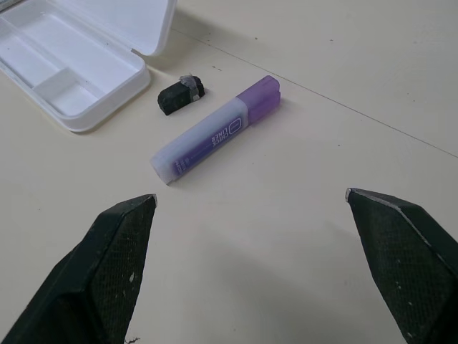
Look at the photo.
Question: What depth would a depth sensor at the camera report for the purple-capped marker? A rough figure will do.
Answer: 20cm

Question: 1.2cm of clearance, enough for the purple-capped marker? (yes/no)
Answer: No

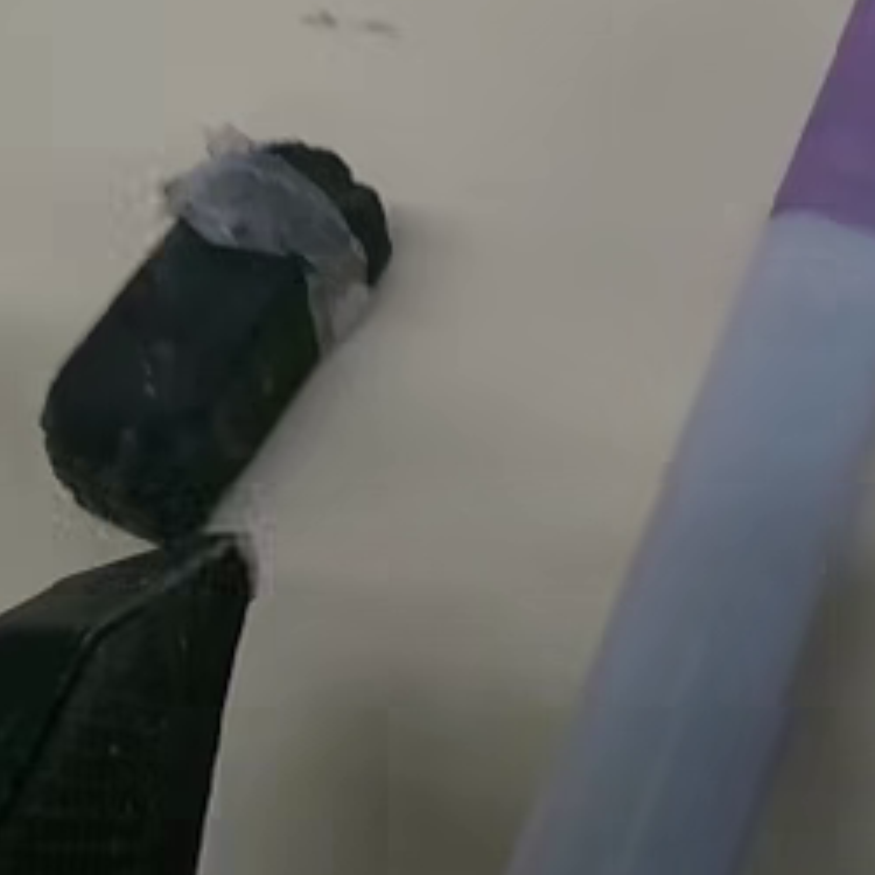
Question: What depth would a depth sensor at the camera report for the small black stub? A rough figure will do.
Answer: 13cm

